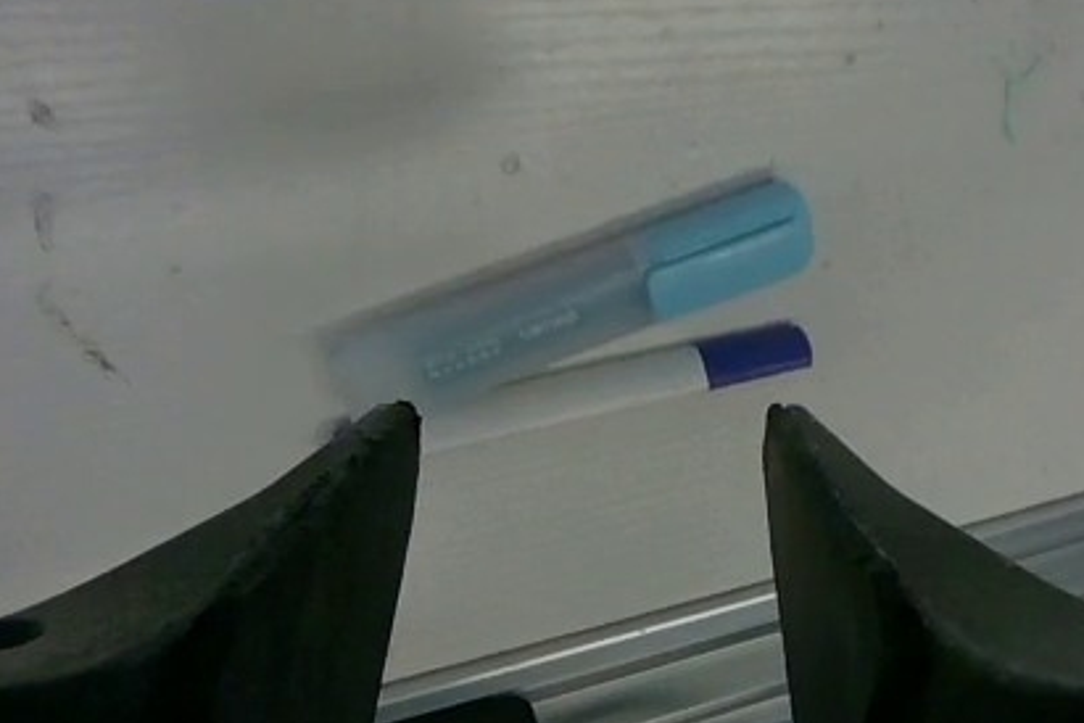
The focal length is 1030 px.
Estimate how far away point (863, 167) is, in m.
0.264
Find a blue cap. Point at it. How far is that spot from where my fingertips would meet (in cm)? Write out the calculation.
Where the fingertips would meet: pixel (605, 413), depth ~ 14.8 cm
Blue cap: pixel (742, 241), depth ~ 24.1 cm
Ahead = object depth - fingertip depth = 24.1 - 14.8 = 9.3 cm
Right of the fingertips ~ 2.7 cm
Down from the fingertips ~ -2.5 cm
Total distance = sqrt(ahead**2 + right**2 + down**2) = sqrt(9.3**2 + 2.7**2 + (-2.5)**2) = 10.0 cm
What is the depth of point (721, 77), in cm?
24.0
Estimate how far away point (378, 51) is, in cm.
21.1
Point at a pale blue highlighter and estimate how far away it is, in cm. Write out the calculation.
Pixel: (431, 352)
Edge pixels: (338, 382), (811, 226)
Apparent size = sqrt((811 - 338)**2 + (382 - 226)**2) = 498 px
Actual size ~ 11.7 cm
Depth = focal length * actual size / apparent size = 1030 * 11.7 / 498 = 24.2 cm
